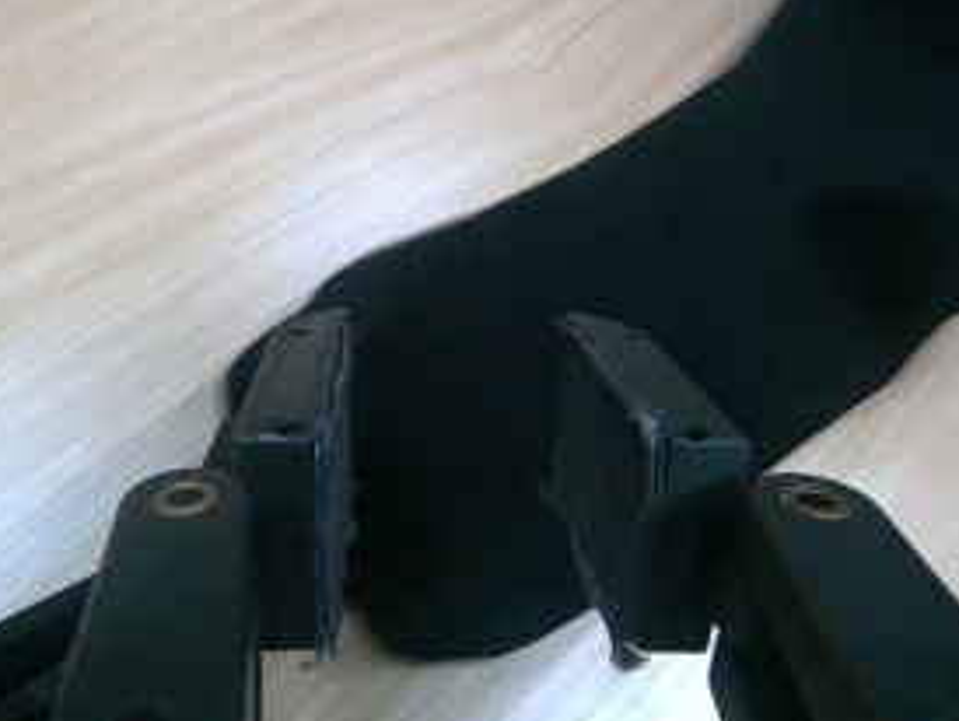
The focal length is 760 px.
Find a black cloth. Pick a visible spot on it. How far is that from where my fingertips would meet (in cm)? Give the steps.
Where the fingertips would meet: at (450, 404), depth ≈ 11.4 cm
Black cloth: at (775, 232), depth ≈ 18.7 cm
Forward = object depth - fingertip depth = 18.7 - 11.4 = 7.3 cm
Right of the fingertips ≈ 8.7 cm
Down from the fingertips ≈ -3.7 cm
Total distance = √(forward² + right² + down²) = √(7.3² + 8.7² + (-3.7)²) = 11.9 cm
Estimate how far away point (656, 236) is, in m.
0.182
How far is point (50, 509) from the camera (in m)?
0.140
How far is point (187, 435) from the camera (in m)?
0.150
